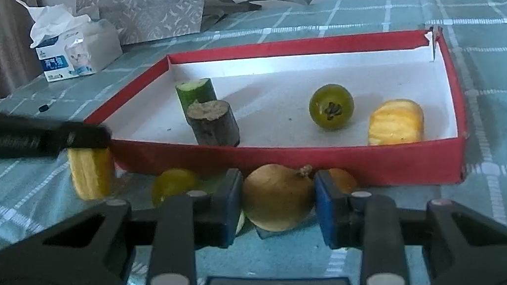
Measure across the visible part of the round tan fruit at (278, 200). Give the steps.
True size ≈ 2.6 cm
Edges: (278, 164), (278, 232)
Size in the image = 232 − 164 = 68 px
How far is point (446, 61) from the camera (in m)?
0.29
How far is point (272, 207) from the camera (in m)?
0.13
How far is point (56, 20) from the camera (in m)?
0.55
